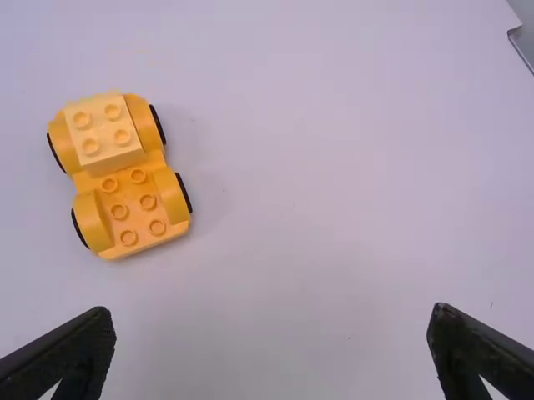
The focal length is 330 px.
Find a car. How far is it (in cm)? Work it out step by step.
Pixel: (132, 207)
Edges: (88, 97), (145, 248)
Size in the image = √((145 - 88)² + (248 - 97)²) = 161 px
True size ≈ 8.7 cm
Depth = focal length · true size / size in the image = 330 · 8.7 / 161 = 17.8 cm
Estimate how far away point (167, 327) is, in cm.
19.0
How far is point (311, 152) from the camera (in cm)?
23.8
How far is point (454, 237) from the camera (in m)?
0.24
